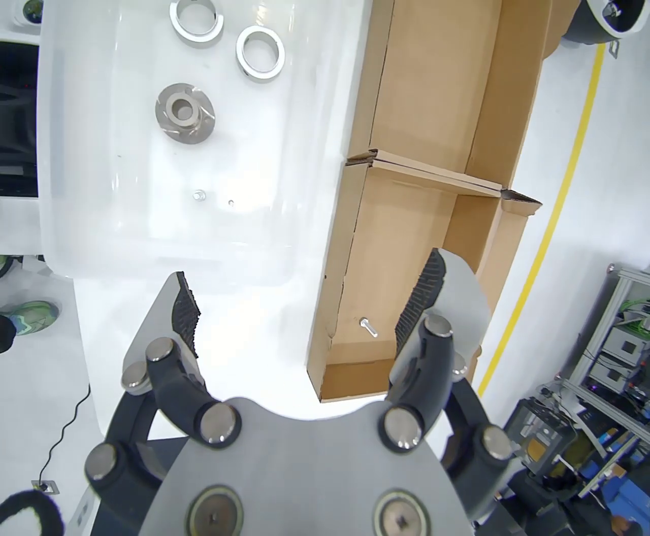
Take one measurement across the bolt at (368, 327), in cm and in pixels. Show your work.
True size ≈ 4.1 cm
Edge pixels: (360, 319), (377, 336)
Apparent size = √((377 - 360)² + (336 - 319)²) = 24 px
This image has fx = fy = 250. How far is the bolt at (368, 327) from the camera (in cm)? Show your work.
Distance from the camera = focal length × true size / apparent size = 250 × 4.1 / 24 = 42.7 cm
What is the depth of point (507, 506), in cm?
265.1
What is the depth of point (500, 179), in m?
0.330
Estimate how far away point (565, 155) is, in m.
1.347
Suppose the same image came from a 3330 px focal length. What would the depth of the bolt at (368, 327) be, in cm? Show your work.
Distance from the camera = focal length × true size / apparent size = 3330 × 4.1 / 24 = 568.9 cm
